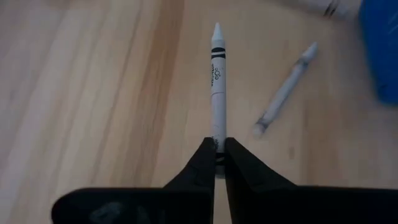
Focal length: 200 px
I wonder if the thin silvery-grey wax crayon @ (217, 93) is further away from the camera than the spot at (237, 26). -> No.
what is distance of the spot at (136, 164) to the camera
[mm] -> 158
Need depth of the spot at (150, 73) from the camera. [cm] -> 18.3
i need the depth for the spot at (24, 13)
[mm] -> 239
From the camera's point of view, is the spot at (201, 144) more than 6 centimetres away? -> Yes.
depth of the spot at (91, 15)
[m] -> 0.220
